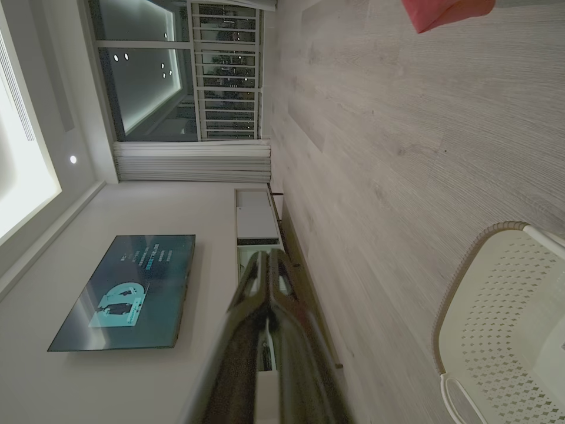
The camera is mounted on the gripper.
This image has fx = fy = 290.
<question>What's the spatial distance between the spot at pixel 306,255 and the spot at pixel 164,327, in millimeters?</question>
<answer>About 1063 millimeters.</answer>
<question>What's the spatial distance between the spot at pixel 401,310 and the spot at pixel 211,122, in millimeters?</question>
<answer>About 3899 millimeters.</answer>
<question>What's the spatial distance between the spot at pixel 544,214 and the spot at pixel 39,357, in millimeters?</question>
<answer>About 2396 millimeters.</answer>
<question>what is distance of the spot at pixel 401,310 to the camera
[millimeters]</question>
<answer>Its depth is about 930 millimeters.</answer>
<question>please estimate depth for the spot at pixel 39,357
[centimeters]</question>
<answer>Its depth is about 165 centimeters.</answer>
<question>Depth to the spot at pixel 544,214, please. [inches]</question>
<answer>It's roughly 19 inches from the lens.</answer>
